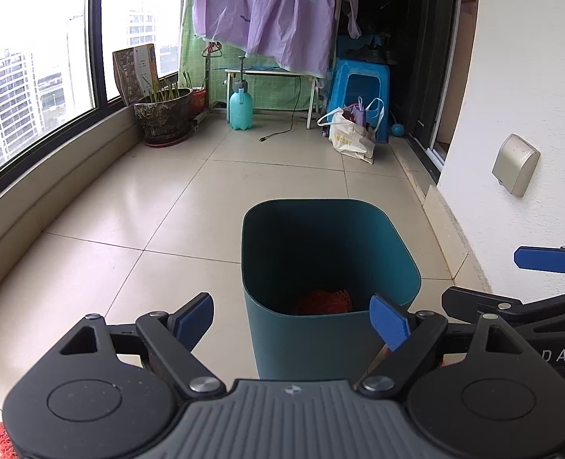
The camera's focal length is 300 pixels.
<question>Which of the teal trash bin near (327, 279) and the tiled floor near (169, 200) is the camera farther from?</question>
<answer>the tiled floor</answer>
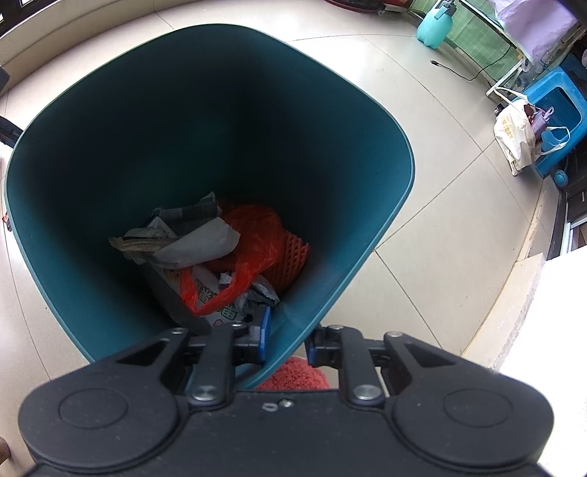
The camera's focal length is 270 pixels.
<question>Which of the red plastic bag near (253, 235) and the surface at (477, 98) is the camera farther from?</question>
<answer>the surface at (477, 98)</answer>
